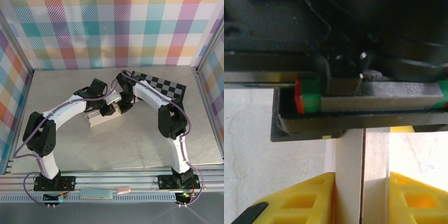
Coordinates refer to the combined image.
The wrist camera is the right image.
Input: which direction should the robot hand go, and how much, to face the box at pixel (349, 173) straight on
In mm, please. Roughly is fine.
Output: 4 mm to the left; 17 mm up
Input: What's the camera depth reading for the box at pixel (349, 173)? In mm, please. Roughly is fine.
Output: 75 mm
